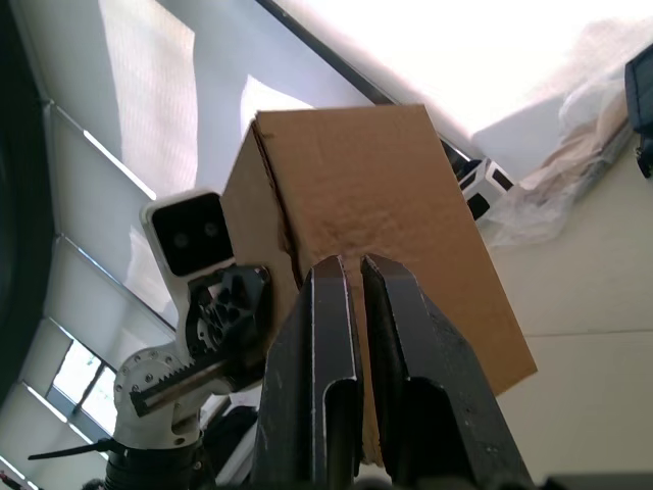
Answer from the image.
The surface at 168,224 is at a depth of 22.4 centimeters.
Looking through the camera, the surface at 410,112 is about 14.3 centimeters away.
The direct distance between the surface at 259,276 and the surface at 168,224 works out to 11.2 centimeters.
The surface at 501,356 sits 12.3 centimeters from the camera.
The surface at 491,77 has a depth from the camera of 86.9 centimeters.
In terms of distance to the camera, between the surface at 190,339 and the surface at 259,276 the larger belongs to the surface at 190,339.
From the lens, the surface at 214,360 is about 19.3 centimeters away.
